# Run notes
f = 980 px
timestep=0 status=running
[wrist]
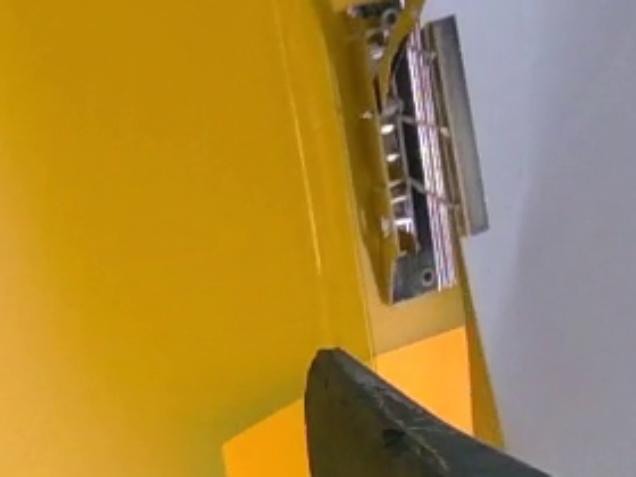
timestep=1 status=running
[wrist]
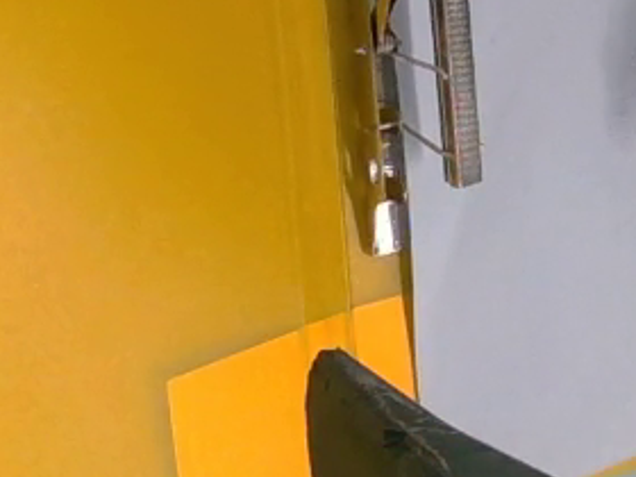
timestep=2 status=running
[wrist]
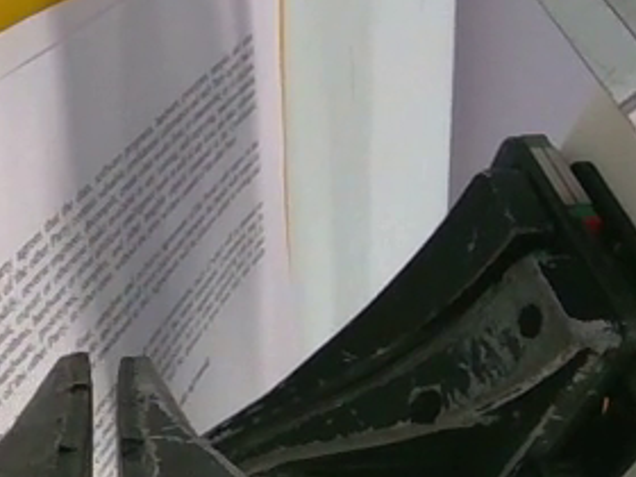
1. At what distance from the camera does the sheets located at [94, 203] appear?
About 0.216 meters
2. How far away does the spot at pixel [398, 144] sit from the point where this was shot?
About 0.552 meters
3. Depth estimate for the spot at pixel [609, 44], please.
About 0.195 meters
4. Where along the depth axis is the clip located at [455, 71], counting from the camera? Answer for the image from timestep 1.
About 0.311 meters
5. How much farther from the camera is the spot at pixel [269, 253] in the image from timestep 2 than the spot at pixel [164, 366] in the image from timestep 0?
0.053 meters
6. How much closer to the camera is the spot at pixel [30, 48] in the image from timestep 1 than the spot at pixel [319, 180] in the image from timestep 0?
0.078 meters
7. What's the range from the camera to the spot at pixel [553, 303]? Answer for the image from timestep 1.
About 0.382 meters
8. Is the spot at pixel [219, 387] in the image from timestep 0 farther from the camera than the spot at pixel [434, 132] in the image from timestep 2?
Nope
